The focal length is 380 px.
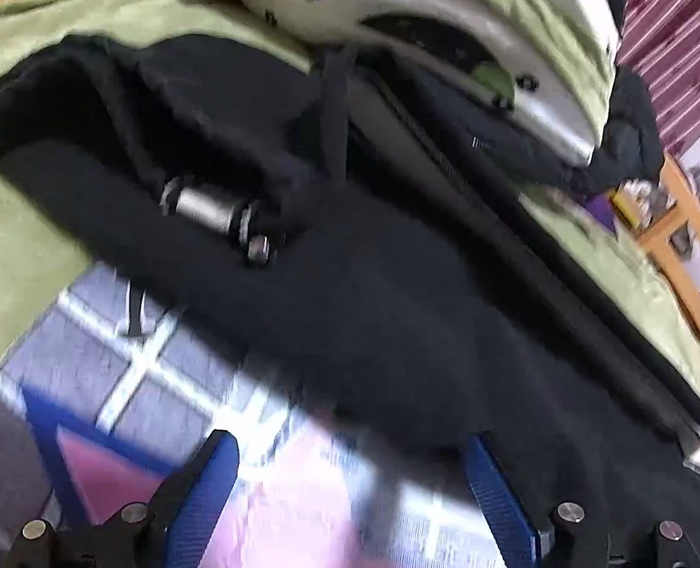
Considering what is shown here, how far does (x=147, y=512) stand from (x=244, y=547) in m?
0.039

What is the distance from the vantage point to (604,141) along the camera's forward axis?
441 millimetres

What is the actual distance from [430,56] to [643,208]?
1.622m

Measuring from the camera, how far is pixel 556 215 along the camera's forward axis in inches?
19.31

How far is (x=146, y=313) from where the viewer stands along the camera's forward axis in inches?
4.67

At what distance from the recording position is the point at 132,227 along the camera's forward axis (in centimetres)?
12.5

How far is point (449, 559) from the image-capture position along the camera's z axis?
0.373 ft

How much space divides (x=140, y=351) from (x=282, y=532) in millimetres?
74

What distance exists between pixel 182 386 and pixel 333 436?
0.055 meters

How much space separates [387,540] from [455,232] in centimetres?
15.7

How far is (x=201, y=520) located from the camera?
0.073 m

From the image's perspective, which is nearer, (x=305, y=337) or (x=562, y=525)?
(x=562, y=525)

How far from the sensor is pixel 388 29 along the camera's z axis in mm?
332

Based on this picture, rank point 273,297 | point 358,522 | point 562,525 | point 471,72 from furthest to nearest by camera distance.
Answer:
point 471,72, point 273,297, point 358,522, point 562,525

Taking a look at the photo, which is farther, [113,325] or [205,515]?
[113,325]

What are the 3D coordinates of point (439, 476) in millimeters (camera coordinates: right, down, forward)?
(36, 77, 136)

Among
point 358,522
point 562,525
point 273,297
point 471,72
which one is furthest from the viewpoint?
point 471,72

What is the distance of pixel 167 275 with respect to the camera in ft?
0.405

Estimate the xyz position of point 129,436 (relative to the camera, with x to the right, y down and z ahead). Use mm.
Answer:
(-65, 42, 91)

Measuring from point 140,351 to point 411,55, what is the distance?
14.89 inches

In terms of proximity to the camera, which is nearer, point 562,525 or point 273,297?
point 562,525

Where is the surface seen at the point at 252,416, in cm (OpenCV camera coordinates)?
(-3.2, 4.3, 11.6)

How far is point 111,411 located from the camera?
9.3 centimetres
